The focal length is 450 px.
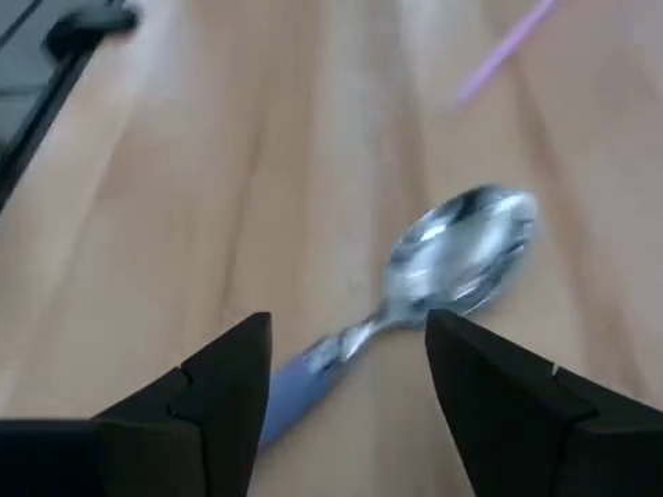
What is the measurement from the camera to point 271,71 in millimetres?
229

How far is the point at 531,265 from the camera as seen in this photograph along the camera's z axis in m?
0.148

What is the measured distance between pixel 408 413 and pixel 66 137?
0.204 metres

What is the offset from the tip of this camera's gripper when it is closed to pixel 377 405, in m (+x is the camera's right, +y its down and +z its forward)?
(0.009, 0.025, 0.016)

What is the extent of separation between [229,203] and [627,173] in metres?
0.148

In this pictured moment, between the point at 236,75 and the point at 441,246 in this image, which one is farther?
the point at 236,75

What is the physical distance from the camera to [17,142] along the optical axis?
0.216 meters

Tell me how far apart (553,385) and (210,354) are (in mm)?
55

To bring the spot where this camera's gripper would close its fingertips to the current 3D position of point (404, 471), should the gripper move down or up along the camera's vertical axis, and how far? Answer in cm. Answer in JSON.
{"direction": "down", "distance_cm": 3.8}

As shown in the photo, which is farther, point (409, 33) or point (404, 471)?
point (409, 33)

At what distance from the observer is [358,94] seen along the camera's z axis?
0.689ft

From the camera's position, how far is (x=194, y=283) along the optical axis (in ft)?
0.511

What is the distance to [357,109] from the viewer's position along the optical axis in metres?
0.203

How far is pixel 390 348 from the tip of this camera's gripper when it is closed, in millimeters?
31

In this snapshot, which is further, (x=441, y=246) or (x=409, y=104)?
(x=409, y=104)

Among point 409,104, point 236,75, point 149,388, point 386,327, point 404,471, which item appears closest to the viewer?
point 149,388

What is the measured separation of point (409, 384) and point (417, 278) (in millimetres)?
32

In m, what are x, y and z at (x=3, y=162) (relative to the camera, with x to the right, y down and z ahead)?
(-0.160, -0.042, 0.207)

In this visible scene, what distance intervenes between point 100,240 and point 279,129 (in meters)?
0.090

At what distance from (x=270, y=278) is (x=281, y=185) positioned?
0.144ft

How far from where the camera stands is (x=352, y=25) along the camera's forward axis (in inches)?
9.72

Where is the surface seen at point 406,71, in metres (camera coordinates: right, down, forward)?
(0.036, -0.085, 0.217)

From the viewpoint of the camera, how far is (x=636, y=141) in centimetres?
17.5

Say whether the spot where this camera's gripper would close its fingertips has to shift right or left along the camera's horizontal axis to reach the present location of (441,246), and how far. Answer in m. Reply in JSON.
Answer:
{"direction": "right", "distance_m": 0.031}

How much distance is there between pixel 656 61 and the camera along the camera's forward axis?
0.662 feet

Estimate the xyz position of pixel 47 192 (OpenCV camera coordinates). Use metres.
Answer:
(-0.127, -0.025, 0.191)

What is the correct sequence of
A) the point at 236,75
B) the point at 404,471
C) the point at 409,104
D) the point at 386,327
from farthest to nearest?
the point at 236,75
the point at 409,104
the point at 386,327
the point at 404,471
